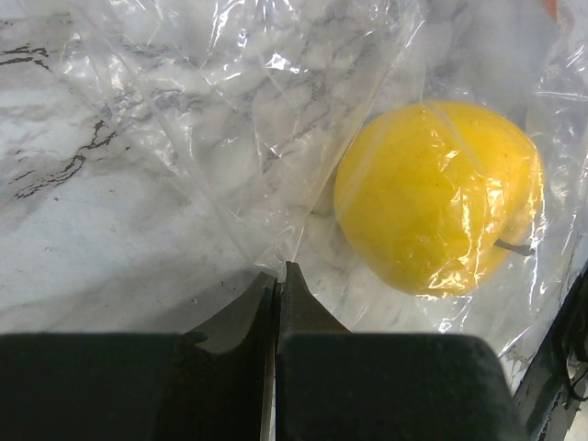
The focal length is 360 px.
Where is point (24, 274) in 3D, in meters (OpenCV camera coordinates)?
(-0.079, 0.014, 0.103)

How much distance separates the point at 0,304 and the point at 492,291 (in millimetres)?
308

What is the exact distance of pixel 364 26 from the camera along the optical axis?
189 mm

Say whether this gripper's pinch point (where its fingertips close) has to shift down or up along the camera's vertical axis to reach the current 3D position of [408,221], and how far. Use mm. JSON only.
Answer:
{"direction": "up", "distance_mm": 20}

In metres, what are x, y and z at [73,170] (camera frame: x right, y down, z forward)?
(-0.069, -0.017, 0.110)

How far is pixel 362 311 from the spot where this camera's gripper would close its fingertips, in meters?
0.064

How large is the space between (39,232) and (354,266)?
0.440 ft

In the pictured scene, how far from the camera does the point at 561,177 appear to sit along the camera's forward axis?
369 mm

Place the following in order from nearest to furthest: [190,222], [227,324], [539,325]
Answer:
1. [227,324]
2. [190,222]
3. [539,325]

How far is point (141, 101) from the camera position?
0.122m

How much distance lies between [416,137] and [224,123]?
0.073m

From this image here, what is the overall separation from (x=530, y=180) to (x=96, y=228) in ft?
0.497

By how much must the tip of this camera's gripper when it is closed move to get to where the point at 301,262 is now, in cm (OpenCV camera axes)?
(0.9, -0.2, 1.6)

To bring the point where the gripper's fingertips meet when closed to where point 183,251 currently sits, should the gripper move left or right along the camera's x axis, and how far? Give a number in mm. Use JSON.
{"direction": "left", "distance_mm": 35}

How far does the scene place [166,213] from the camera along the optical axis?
5.03 inches

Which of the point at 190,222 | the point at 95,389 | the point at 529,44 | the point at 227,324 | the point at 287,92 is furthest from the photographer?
the point at 529,44

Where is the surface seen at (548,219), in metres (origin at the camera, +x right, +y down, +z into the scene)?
(0.254, -0.006, 0.361)

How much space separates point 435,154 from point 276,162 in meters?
0.066

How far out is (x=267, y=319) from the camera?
0.284 feet

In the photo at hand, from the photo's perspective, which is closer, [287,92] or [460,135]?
[460,135]

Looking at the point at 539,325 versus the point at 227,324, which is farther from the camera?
the point at 539,325

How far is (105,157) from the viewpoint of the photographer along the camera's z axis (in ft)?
0.380

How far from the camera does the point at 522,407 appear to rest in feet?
1.043

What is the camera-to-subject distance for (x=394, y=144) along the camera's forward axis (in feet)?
0.430

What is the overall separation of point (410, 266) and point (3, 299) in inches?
4.98

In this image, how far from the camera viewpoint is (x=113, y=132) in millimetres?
117

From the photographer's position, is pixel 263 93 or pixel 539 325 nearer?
pixel 263 93
